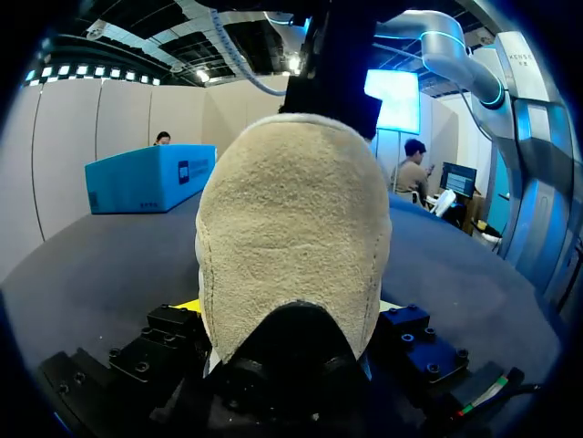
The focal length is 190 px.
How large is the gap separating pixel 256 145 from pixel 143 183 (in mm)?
397

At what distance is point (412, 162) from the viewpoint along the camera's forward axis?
153.9cm

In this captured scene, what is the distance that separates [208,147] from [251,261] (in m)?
0.622

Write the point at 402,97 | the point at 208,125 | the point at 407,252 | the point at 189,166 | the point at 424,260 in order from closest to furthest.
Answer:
the point at 424,260 < the point at 407,252 < the point at 189,166 < the point at 402,97 < the point at 208,125

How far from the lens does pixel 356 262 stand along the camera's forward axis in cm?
5.7

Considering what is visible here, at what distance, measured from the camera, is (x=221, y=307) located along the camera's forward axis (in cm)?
5.5

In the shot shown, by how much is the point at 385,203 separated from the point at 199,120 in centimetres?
290.6

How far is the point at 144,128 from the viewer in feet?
5.505

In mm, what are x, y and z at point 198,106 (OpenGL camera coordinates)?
(-1286, 1640, -2110)

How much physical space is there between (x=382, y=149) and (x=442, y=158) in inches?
38.53

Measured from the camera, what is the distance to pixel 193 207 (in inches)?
14.92

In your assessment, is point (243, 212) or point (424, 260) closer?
point (243, 212)

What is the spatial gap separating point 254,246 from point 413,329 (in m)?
0.075

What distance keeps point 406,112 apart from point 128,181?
2.010m

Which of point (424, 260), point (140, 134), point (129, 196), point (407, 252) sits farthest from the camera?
point (140, 134)

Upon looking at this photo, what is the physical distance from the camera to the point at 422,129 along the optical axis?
69.07 inches

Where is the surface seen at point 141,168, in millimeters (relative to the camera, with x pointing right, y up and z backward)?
(-304, 113, -297)

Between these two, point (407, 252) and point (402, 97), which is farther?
point (402, 97)

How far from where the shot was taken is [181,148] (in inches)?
15.07

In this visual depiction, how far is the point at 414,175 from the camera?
1.500m

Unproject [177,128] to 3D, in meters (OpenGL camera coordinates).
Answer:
(-1.507, 1.273, -2.024)

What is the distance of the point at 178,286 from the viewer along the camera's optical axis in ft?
0.501
